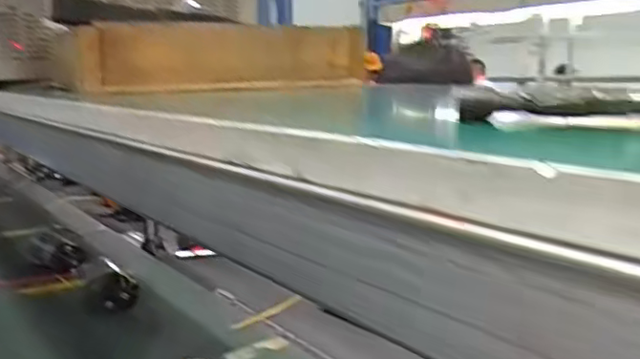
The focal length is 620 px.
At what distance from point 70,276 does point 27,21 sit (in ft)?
2.098

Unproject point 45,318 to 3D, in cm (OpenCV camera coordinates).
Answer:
(-46.0, 23.3, 103.3)

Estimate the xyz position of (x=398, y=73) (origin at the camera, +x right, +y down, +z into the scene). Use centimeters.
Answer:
(14.8, -19.8, 115.6)

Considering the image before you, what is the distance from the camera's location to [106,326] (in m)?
1.106

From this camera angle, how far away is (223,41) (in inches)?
25.10

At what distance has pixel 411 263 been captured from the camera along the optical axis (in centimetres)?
16.8

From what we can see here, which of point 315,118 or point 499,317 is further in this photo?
point 315,118

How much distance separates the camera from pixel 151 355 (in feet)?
3.864

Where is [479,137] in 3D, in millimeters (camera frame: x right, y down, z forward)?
(58, -16, 227)

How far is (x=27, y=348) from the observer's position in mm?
999

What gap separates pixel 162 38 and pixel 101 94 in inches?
3.40

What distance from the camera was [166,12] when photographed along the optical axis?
0.660 m

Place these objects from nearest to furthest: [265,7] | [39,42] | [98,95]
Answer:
[98,95], [39,42], [265,7]

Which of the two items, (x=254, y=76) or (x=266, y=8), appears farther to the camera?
(x=266, y=8)

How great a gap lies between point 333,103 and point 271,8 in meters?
0.368

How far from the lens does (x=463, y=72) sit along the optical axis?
1.225 metres

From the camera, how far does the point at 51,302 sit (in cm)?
104.7

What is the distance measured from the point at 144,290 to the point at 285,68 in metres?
0.681

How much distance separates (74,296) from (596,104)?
103.1 centimetres

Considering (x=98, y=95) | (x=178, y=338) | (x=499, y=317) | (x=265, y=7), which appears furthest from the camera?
(x=178, y=338)

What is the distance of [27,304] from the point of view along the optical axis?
3.356 ft

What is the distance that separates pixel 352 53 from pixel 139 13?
22.7 cm

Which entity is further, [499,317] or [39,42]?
[39,42]
